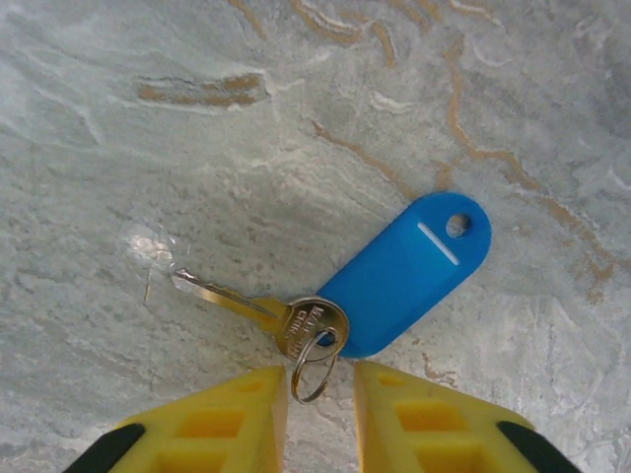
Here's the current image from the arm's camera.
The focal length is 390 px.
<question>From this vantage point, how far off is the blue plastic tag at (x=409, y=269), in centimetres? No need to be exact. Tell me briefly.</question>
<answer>Measured from the camera, the blue plastic tag at (x=409, y=269) is 9 centimetres away.</answer>
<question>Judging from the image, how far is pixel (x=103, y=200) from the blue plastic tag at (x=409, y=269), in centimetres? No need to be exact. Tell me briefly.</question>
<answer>Measured point to point, pixel (x=103, y=200) and the blue plastic tag at (x=409, y=269) are 7 centimetres apart.</answer>
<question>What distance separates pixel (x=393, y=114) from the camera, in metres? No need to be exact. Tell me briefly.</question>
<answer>The depth of pixel (x=393, y=114) is 0.08 metres.</answer>
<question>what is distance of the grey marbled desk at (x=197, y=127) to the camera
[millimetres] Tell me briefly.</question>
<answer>The grey marbled desk at (x=197, y=127) lies at roughly 75 millimetres from the camera.</answer>
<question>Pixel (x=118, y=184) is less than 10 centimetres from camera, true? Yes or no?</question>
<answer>yes</answer>
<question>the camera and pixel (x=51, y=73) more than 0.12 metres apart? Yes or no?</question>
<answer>no</answer>
